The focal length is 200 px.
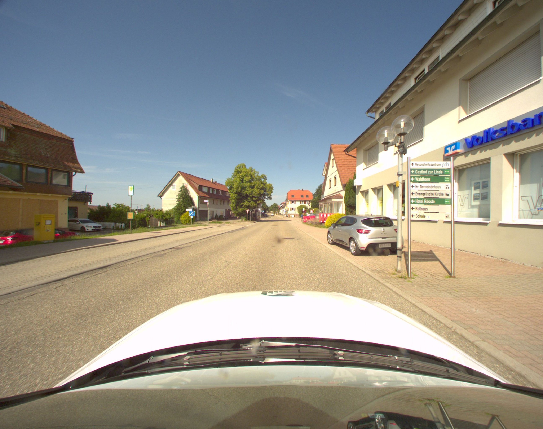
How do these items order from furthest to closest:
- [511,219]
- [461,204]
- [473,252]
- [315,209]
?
1. [315,209]
2. [461,204]
3. [473,252]
4. [511,219]

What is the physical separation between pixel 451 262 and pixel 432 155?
4.89 metres

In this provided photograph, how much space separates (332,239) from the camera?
9.38m

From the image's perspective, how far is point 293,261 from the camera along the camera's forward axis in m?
6.55

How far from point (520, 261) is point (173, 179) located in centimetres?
5044

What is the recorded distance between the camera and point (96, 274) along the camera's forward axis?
5.47 meters

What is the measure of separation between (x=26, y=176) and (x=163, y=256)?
21.0m

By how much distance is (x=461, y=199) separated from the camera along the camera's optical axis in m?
7.79

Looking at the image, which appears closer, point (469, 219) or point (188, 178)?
point (469, 219)

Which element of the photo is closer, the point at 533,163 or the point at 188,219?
the point at 533,163

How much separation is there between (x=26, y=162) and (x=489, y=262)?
1205 inches

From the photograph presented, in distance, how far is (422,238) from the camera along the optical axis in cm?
904

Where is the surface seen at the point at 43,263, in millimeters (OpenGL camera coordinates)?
(-7398, -1576, -6481)

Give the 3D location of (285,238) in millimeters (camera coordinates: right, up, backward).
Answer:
(638, -1565, -12825)

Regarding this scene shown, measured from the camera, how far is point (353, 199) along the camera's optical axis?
1952cm

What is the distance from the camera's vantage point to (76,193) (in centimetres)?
2576

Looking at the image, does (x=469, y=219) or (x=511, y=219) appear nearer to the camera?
(x=511, y=219)

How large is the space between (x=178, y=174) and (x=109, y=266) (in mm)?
43462

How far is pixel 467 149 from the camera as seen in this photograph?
6.89 meters

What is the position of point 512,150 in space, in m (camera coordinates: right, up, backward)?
(6.58, 1.71, -5.64)

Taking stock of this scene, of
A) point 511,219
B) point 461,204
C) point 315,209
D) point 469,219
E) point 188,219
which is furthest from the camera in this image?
point 315,209

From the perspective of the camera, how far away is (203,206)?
46.6 meters

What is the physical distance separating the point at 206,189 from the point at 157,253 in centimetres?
4259
